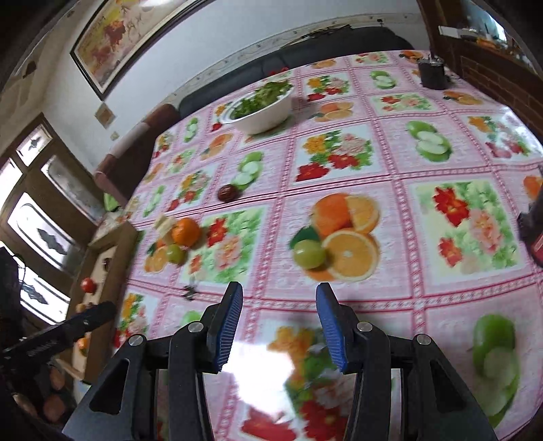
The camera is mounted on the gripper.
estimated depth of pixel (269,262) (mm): 183
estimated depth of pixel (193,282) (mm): 208
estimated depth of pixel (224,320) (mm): 81
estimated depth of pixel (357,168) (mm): 204
